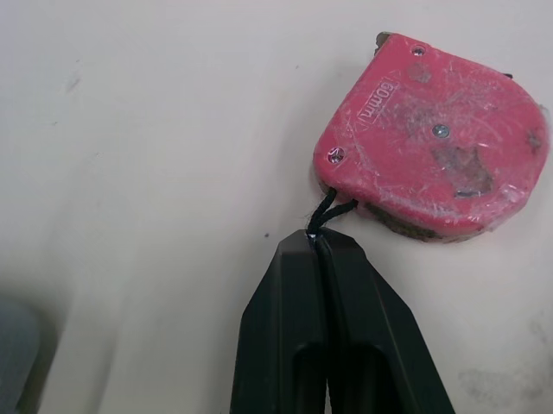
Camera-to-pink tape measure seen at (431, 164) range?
Roughly 0.095m.

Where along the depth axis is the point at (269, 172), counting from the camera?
Approximately 0.123m.

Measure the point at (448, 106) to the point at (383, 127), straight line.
Roughly 0.021m in a straight line.

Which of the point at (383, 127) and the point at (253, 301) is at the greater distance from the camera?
The farther one is the point at (383, 127).

